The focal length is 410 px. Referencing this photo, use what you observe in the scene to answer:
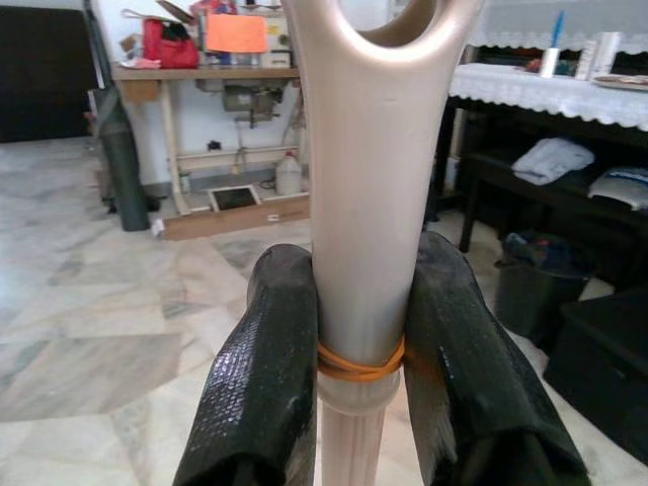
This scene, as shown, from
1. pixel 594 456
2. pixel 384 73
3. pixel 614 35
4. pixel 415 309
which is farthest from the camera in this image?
pixel 614 35

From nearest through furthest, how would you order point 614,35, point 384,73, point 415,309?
point 384,73
point 415,309
point 614,35

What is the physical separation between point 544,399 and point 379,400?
4.0 cm

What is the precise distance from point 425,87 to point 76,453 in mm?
1175

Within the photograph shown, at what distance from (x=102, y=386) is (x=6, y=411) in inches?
8.39

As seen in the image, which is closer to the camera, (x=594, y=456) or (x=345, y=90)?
(x=345, y=90)

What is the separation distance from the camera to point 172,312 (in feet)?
4.56

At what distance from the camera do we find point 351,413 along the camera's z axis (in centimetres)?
10.1

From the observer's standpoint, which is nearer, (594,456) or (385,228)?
(385,228)

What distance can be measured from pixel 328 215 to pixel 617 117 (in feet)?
4.99

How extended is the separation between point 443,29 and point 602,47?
1.65m

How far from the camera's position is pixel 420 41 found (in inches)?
2.44

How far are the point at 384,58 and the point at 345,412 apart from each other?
0.08 m

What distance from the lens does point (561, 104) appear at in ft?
4.58

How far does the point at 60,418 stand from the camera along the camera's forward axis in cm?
101.0

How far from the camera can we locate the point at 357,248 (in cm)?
7.4

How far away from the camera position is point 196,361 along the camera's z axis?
1.19 meters

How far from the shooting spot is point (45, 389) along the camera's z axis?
3.559 ft

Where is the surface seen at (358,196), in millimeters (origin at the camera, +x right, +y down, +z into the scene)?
(5, -7, 69)

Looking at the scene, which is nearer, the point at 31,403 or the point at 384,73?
the point at 384,73

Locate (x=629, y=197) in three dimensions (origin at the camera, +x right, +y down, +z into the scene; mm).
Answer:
(859, -124, 1198)

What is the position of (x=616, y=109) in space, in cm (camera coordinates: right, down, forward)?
(86.5, -40.0, 126.3)

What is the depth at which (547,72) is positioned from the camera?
146.9 centimetres
